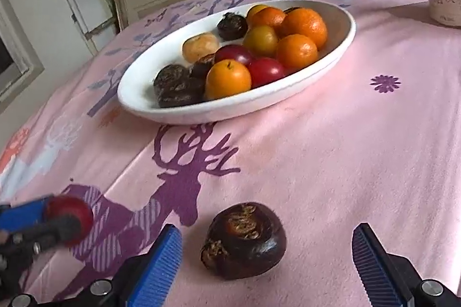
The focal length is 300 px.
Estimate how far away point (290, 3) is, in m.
0.360
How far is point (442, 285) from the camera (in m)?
0.071
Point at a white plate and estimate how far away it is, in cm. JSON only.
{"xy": [135, 88], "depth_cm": 30.1}
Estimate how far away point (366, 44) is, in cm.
28.9
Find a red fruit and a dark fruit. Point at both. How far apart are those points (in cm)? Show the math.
Red fruit: at (265, 69), depth ≈ 23.7 cm
Dark fruit: at (246, 235), depth ≈ 14.4 cm
Difference across the image ≈ 10.9 cm
Depth difference = 23.7 - 14.4 = 9.3 cm
Distance = √(difference across the image² + depth difference²) = √(10.9² + 9.3²) = 14.3 cm
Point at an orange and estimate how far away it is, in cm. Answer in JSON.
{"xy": [303, 21], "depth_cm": 25.8}
